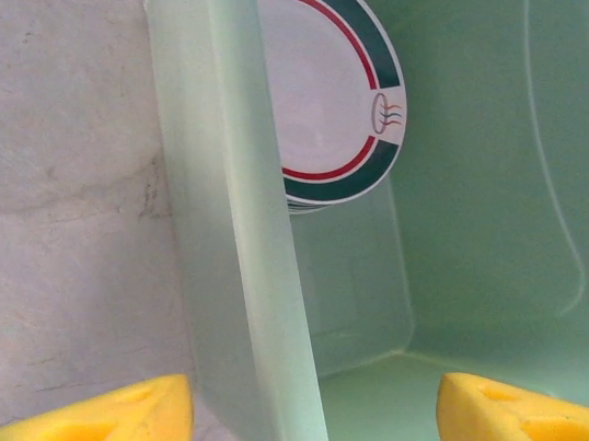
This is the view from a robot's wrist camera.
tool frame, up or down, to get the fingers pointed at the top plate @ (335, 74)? up
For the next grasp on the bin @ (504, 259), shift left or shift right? right
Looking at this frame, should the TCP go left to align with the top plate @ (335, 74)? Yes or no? no
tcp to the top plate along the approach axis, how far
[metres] 0.292 meters
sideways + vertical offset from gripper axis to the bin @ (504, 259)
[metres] right by 0.143 meters; down by 0.084 meters
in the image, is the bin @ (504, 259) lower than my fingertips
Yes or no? no
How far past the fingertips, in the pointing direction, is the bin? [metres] 0.208 meters
